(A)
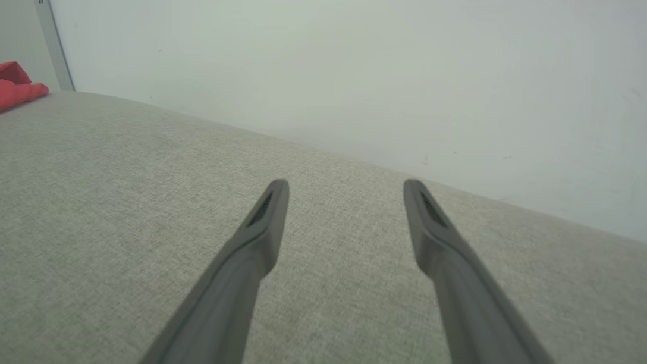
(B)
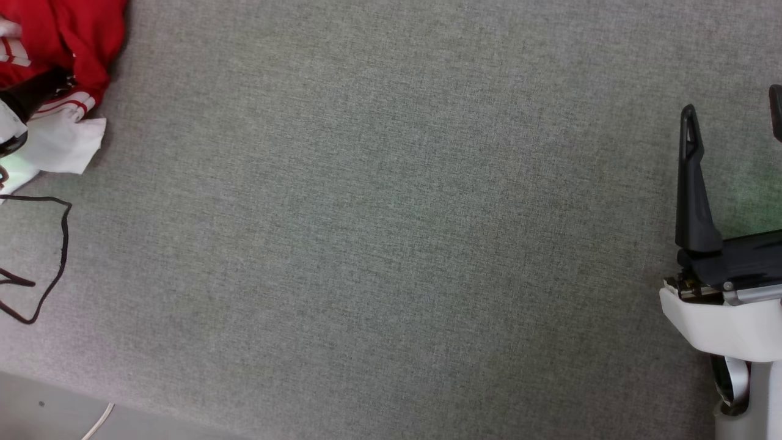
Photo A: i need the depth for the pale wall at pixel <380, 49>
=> 41.5 cm
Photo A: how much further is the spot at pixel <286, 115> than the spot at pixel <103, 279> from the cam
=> 40.3 cm
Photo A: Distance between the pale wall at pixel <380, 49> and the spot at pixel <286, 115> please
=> 21.7 cm
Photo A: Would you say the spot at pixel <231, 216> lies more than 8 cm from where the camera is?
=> yes
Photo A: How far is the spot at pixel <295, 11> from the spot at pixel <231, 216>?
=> 39.6 cm
